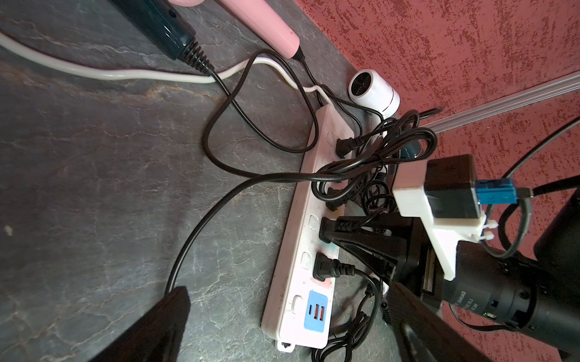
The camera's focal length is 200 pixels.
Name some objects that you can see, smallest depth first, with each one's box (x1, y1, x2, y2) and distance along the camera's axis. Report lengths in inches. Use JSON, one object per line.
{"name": "black power cable", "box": [166, 49, 437, 294], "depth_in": 7.3}
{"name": "white power strip", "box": [261, 104, 354, 352], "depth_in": 8.1}
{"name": "pink hair tool", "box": [169, 0, 304, 61], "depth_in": 9.6}
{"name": "black power cable", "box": [311, 269, 382, 362], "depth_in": 10.8}
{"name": "white cylindrical device", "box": [349, 69, 400, 130], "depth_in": 16.3}

